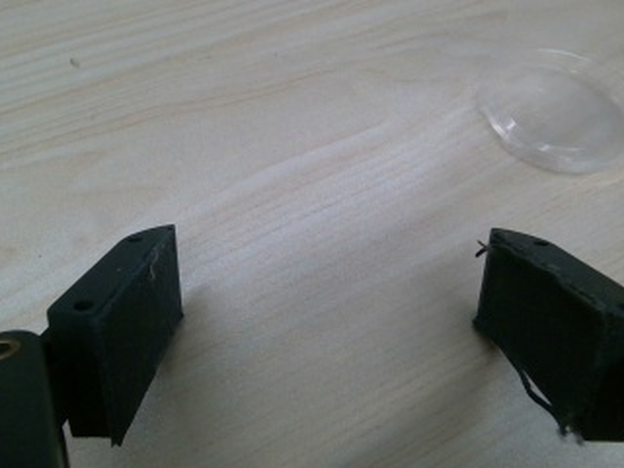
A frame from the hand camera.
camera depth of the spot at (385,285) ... 4.3 inches
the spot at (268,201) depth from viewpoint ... 4.8 inches
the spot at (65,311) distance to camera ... 2.4 inches
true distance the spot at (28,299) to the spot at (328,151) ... 3.6 inches
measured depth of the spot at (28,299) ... 4.1 inches
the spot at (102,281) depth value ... 2.7 inches
